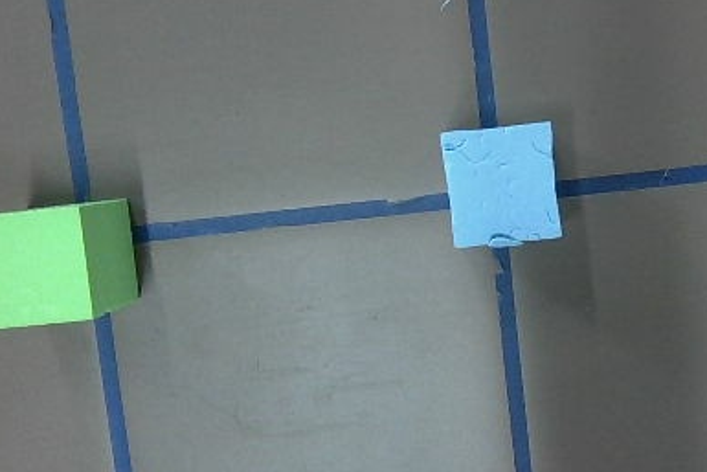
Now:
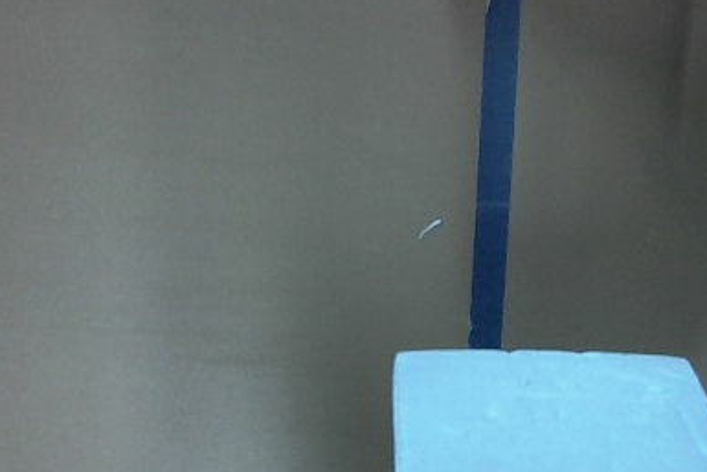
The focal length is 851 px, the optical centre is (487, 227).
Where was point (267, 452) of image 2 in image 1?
[382, 134]
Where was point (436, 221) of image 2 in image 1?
[447, 0]
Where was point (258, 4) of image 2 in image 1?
out of view
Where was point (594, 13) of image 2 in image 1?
out of view
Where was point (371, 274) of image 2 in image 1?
[420, 32]
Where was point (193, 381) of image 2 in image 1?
[340, 102]
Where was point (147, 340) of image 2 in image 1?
[315, 84]
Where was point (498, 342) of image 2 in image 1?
[488, 57]
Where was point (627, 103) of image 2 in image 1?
out of view
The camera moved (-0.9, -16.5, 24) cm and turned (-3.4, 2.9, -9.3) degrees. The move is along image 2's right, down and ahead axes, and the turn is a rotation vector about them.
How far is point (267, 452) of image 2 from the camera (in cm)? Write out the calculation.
Same point in image 1: (382, 134)
Lens distortion: small
With the camera's turn undone = (382, 134) rotated by (3.4, -2.9, 9.3) degrees = (358, 62)
Parallax in y = 62 − 452 = -390 px
Pixels from centre = 62 − 227 = -165 px
Depth = (focal length × move down − pixels from centre × move ahead) / parallax = (851 × (-16.5) − (-165) × 24) / (-390) = (-14041.5 − (-3960)) / (-390) = -10081.5 / (-390) = 25.9 cm
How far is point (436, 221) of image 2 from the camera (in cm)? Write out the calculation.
Same point in image 1: (447, 0)
Lens distortion: small
With the camera's turn undone = (447, 0) rotated by (3.4, -2.9, 9.3) degrees = (445, -63)
Parallax in y = -63 − 221 = -284 px
Pixels from centre = -63 − 227 = -290 px
Depth = (focal length × move down − pixels from centre × move ahead) / parallax = (851 × (-16.5) − (-290) × 24) / (-284) = (-14041.5 − (-6960)) / (-284) = -7081.5 / (-284) = 24.9 cm
